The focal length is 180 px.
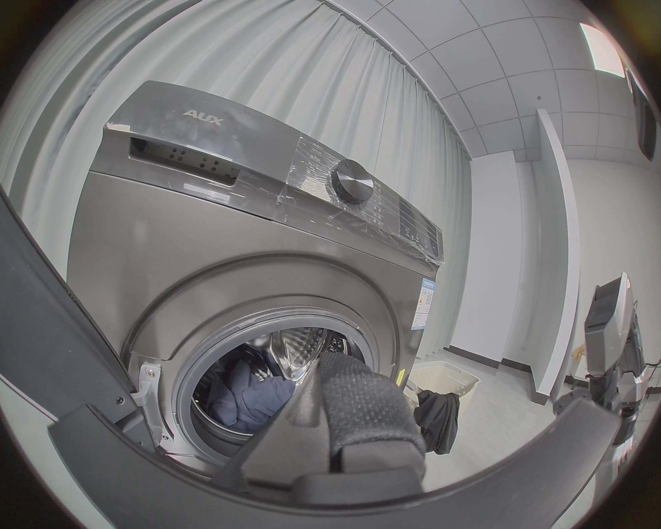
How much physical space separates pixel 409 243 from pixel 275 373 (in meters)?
0.527

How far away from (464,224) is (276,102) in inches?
92.94

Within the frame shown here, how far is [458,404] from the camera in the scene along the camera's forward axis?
418 mm

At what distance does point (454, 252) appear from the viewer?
68.36 inches

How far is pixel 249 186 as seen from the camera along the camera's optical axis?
6.24 inches

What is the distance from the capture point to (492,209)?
1897 millimetres

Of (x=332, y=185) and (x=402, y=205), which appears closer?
(x=332, y=185)

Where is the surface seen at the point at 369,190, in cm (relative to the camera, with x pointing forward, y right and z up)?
(22.1, 5.0, 9.4)

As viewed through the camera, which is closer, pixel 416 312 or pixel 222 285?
pixel 222 285

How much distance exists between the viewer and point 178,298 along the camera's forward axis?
0.142 m

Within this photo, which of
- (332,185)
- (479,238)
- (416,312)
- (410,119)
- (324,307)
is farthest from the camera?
(479,238)

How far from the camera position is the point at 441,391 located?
72.0 centimetres

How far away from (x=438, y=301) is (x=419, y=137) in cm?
154.8

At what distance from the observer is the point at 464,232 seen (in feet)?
6.303

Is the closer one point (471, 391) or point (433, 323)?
point (471, 391)

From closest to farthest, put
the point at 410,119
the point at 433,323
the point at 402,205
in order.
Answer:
1. the point at 402,205
2. the point at 410,119
3. the point at 433,323

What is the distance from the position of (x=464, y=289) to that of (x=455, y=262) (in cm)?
56.6

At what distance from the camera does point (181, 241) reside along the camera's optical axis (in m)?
0.135

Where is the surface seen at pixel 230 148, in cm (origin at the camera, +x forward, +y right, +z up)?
(14.0, -9.6, 11.0)

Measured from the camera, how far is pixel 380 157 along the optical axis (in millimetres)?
1022

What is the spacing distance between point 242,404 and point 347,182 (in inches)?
19.34

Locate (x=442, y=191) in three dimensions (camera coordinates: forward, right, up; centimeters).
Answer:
(151.9, 110.8, 70.6)

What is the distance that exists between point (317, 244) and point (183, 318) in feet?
0.551
